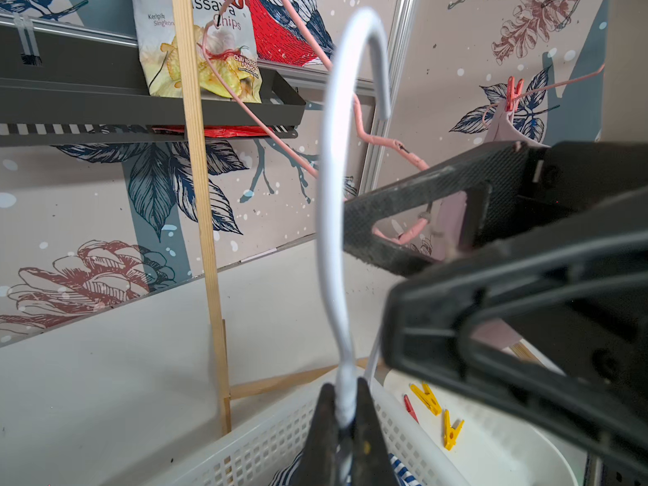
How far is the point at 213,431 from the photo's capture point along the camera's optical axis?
1.324ft

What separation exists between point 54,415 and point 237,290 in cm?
31.7

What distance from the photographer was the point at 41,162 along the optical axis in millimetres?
444

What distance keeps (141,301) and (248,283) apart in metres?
0.208

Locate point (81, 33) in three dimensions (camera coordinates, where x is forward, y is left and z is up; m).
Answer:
(0.361, 0.306, 0.248)

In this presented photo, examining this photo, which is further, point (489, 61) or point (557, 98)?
point (489, 61)

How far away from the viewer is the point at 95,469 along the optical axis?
0.355m

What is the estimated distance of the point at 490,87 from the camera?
625mm

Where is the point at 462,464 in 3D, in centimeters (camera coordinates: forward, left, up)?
(40.8, -20.2, -30.2)

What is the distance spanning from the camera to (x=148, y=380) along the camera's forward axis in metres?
0.450

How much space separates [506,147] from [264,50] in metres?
0.614

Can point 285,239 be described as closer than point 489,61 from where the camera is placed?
No

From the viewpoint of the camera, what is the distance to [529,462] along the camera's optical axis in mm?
399

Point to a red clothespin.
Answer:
(409,408)

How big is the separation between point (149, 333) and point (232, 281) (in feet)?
0.610

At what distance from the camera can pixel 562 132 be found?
1.811 ft

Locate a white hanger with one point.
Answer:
(329,185)

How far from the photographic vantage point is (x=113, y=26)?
16.63 inches

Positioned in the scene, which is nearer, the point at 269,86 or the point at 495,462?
the point at 495,462
